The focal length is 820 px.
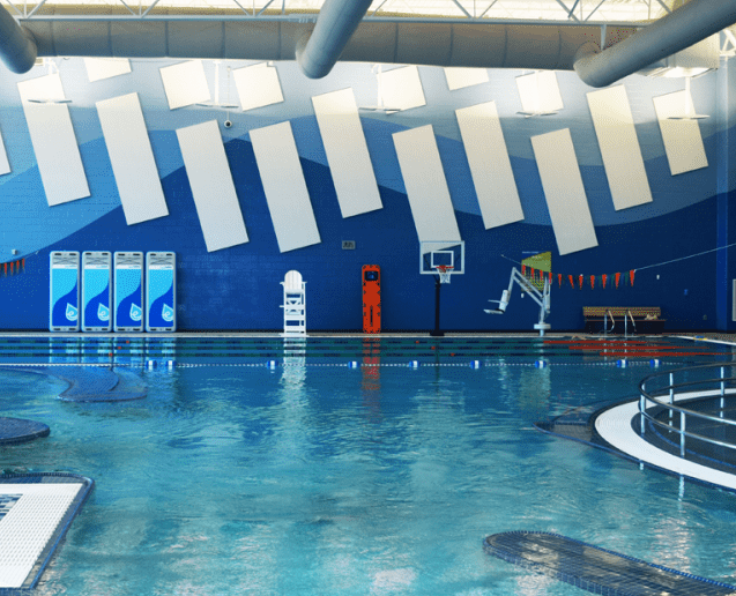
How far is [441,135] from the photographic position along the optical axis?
17.8 metres

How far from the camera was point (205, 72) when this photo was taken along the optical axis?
675 inches

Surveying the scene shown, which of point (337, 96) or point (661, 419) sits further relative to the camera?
point (337, 96)

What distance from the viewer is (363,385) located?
10.2 metres

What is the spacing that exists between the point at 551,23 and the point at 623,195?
6.81 metres

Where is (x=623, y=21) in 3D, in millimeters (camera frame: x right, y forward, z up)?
(4043, 13101, 4393)

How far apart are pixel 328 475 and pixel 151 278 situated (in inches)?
482

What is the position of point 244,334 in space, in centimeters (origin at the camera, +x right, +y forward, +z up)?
(-260, 1704, -76)

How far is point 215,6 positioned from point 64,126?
13.2 feet

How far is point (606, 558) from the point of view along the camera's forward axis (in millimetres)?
4057

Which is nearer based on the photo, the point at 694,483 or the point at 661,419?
the point at 694,483

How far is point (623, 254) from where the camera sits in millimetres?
18593

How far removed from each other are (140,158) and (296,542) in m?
14.0

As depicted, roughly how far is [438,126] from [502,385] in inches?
348

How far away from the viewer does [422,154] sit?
58.1ft

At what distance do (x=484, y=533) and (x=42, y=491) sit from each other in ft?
8.78

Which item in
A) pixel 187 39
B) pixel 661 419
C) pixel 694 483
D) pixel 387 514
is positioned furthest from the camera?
pixel 187 39

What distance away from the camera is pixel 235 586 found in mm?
3616

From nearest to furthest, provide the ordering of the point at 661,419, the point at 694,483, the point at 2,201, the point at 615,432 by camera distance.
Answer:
the point at 694,483 → the point at 615,432 → the point at 661,419 → the point at 2,201

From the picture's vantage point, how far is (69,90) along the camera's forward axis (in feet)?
55.0

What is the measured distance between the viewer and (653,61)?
1213cm

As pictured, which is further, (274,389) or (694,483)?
(274,389)

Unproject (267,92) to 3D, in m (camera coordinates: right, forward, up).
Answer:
(-2.15, 17.28, 4.39)
